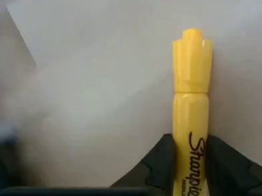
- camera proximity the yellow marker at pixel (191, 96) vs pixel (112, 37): The yellow marker at pixel (191, 96)
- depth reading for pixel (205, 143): 8.9 centimeters
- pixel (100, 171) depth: 12.2 centimeters
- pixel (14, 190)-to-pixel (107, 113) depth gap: 8.2 centimeters
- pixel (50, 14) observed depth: 13.5 centimeters
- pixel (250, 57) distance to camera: 9.0 centimeters
